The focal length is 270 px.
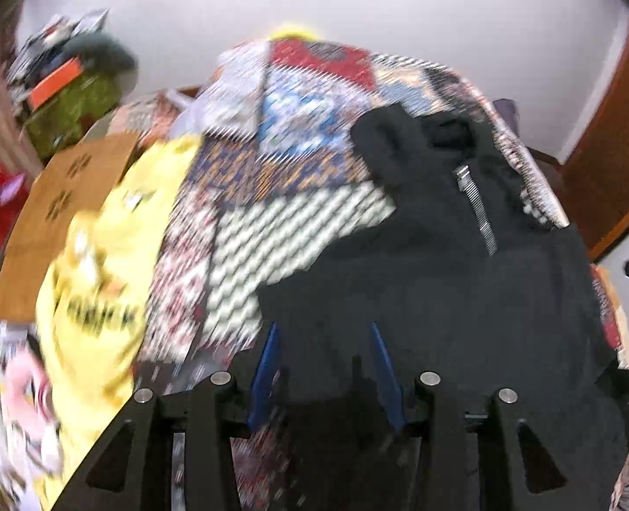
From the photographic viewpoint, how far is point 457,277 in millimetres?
236

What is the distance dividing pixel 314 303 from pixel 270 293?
0.04m

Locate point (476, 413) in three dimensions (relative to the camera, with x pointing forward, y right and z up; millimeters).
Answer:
(58, 47, -46)

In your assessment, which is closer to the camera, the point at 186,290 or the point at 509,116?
the point at 186,290

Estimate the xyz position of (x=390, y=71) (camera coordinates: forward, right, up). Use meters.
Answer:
(0.525, 0.180, 0.453)

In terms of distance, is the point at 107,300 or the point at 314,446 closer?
the point at 314,446

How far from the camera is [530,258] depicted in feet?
0.88

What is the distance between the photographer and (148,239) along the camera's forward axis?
287 mm

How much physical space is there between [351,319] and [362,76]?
1.736 feet

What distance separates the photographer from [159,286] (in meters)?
0.26

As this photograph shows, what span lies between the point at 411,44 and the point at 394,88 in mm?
853

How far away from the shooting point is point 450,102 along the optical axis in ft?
1.53

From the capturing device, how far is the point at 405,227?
0.830ft

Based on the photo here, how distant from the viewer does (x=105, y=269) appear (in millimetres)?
240

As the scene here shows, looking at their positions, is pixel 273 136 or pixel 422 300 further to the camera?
pixel 273 136

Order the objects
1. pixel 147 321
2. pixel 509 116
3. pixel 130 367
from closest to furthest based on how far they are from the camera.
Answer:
pixel 130 367 → pixel 147 321 → pixel 509 116

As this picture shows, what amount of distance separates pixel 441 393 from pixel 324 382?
14.3 cm

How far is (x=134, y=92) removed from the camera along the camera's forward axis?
41.06 inches

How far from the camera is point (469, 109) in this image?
452 millimetres

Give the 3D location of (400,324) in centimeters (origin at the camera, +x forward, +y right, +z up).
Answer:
(20.9, 7.1, -5.7)

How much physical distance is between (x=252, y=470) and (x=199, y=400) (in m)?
0.18

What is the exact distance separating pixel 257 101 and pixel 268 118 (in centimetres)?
3.6

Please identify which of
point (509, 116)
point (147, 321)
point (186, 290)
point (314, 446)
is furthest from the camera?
point (509, 116)
